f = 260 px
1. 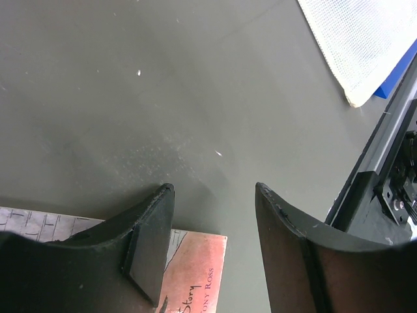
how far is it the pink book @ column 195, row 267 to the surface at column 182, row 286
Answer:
12 mm
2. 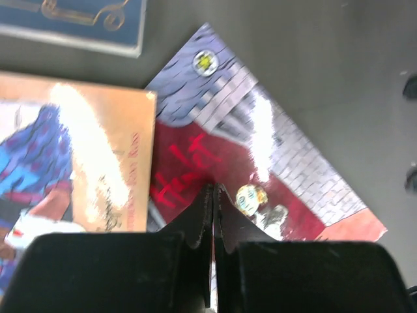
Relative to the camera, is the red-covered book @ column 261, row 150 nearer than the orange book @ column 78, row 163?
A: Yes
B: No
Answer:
B
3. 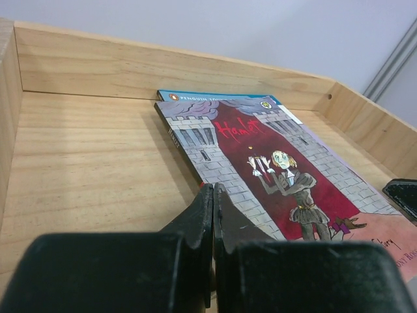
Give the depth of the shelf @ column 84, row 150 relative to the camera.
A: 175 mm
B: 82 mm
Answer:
A
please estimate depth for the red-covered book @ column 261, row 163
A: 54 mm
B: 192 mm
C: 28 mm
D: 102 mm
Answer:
B
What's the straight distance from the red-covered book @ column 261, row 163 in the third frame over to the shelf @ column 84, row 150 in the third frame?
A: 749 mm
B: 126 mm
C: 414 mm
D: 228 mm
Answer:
B
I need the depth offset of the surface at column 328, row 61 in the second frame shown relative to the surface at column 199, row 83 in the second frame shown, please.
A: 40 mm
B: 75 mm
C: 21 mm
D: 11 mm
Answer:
C
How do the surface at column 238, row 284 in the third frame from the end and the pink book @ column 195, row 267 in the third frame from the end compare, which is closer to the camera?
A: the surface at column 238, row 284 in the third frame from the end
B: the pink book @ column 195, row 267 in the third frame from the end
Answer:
B
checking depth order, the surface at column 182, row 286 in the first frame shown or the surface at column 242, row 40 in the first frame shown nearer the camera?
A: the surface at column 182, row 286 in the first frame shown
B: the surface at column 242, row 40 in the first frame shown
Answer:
A
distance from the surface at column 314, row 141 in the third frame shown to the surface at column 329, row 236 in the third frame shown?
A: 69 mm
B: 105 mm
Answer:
B
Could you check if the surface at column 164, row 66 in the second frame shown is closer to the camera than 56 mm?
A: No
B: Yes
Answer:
A
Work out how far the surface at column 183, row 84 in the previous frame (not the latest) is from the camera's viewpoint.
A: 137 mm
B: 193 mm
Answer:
A
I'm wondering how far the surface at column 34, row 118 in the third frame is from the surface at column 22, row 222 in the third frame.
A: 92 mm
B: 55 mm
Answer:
A
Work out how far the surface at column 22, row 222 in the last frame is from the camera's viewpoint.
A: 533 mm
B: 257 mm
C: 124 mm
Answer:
C
